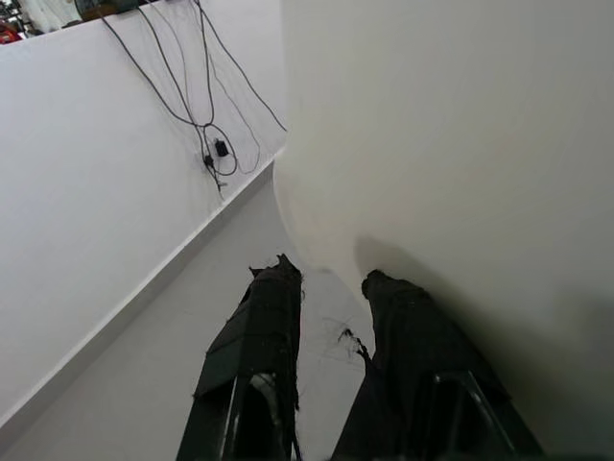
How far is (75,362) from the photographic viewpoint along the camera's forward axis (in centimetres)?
118.1

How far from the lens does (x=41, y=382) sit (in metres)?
1.125

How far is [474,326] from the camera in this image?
8.0cm

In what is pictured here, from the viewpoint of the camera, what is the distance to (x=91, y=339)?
1216 millimetres

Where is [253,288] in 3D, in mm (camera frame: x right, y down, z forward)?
(-13, 12, 90)

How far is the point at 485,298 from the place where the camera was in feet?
0.263

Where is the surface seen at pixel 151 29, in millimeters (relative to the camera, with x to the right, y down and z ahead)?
(-506, -655, 1252)

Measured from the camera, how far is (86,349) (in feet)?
3.954

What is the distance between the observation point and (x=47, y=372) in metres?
1.135

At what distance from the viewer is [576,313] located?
72 millimetres

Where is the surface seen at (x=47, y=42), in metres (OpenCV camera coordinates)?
(-0.685, -0.502, 1.029)

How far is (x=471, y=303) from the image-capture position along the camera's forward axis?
0.082m
